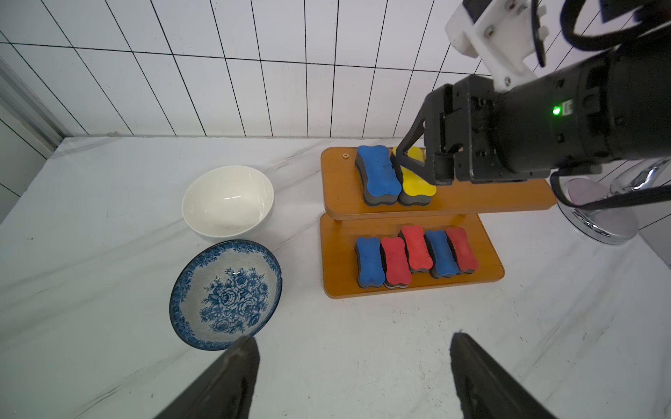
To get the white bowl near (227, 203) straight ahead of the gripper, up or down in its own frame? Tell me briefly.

Shift down.

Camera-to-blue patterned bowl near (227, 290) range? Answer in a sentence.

The estimated depth of the blue patterned bowl near (227, 290) from the camera is 0.311 metres.

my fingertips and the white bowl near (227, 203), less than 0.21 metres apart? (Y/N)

N

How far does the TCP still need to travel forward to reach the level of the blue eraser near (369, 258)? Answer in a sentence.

The forward offset of the blue eraser near (369, 258) from the gripper's fingertips along the gripper's pointing direction is 0.213 metres.

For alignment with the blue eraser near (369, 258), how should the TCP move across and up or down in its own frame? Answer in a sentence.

It's 0.033 metres to the right and 0.124 metres down in the gripper's frame.

